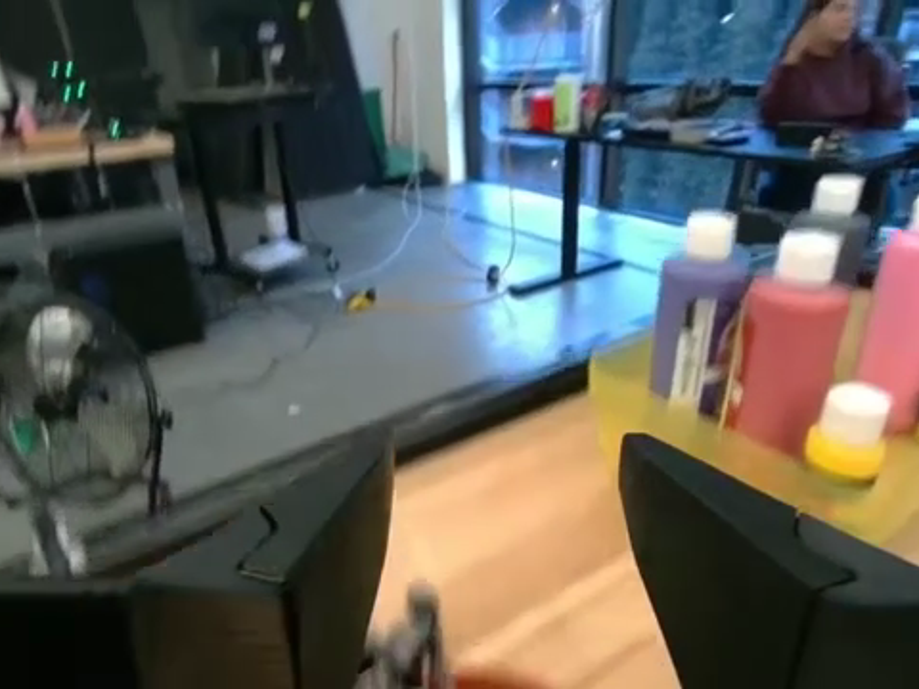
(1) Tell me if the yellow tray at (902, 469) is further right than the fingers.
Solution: yes
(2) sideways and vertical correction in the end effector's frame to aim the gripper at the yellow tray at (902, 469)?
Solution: right 22.2 centimeters / down 10.9 centimeters
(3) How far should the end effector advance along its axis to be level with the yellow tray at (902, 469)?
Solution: 17.9 centimeters
